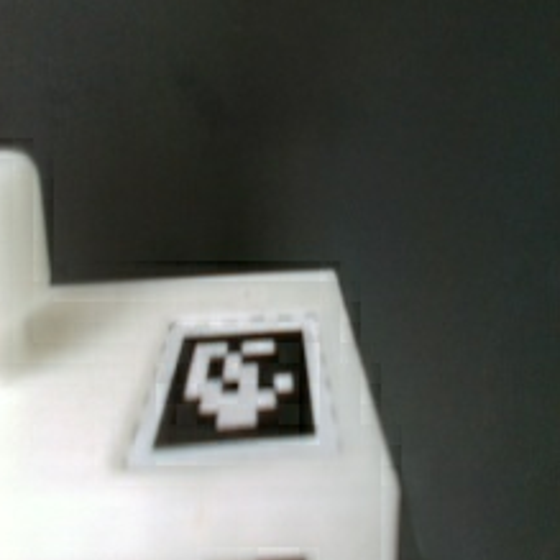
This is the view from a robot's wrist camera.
the surface at x=443, y=141 range from camera - 129 mm.
deeper object, the surface at x=287, y=147 vs the surface at x=461, y=423 - The surface at x=461, y=423.
range to the surface at x=520, y=34 - 124 mm.
range the surface at x=461, y=423 to the surface at x=520, y=34 - 77 mm.
the surface at x=131, y=52 depth - 118 mm.
